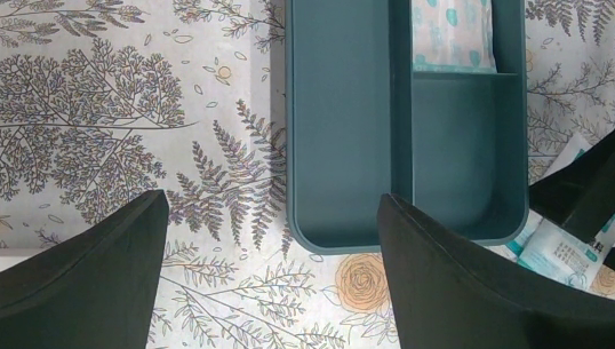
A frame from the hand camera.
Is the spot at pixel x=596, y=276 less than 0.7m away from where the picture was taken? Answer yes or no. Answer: Yes.
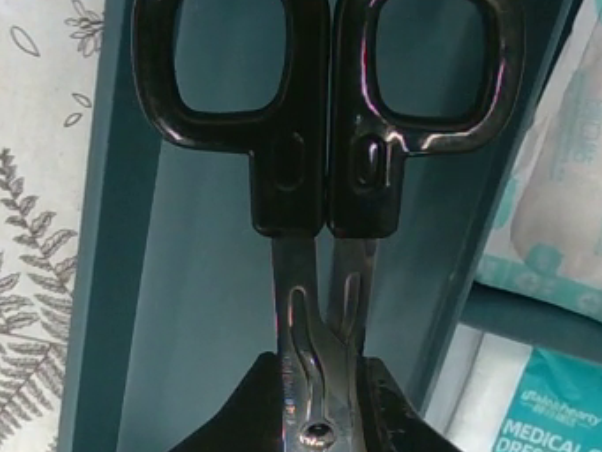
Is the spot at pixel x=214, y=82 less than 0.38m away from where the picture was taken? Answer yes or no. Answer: Yes.
